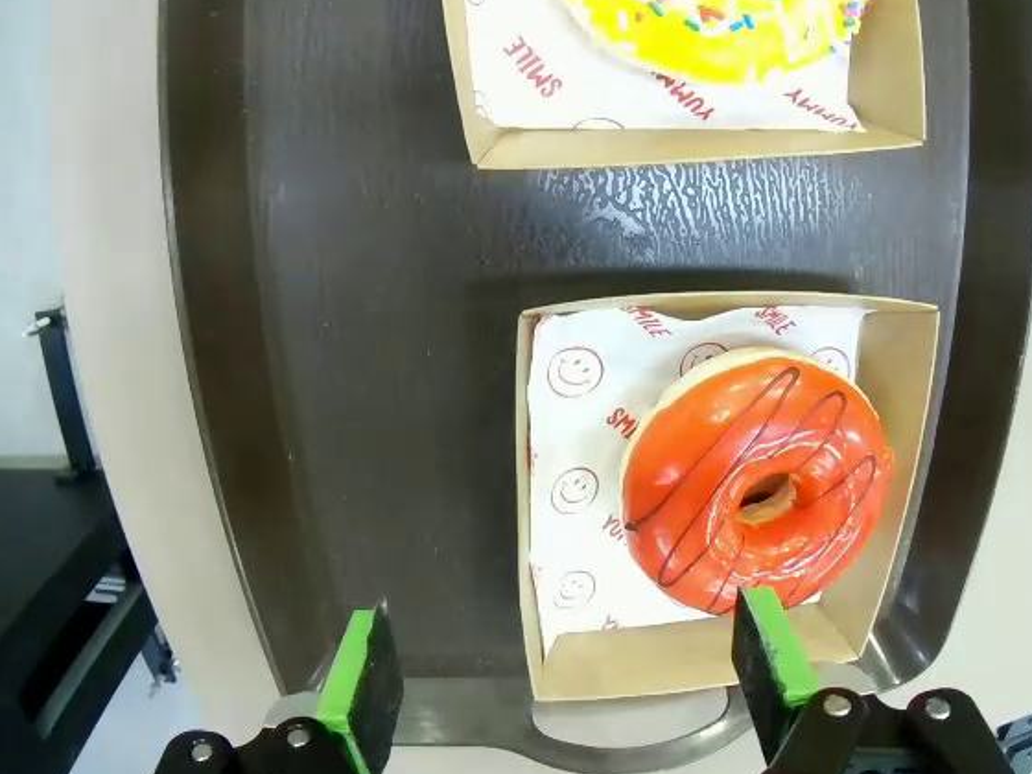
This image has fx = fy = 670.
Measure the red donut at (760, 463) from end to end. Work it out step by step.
Actual span ≈ 8.8 cm
Endpoints: (682, 601), (821, 368)
Span in pixels = √((821 − 682)² + (601 − 368)²) = 271 px
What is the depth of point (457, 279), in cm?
20.8
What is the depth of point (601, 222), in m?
0.205
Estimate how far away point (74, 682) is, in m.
0.744
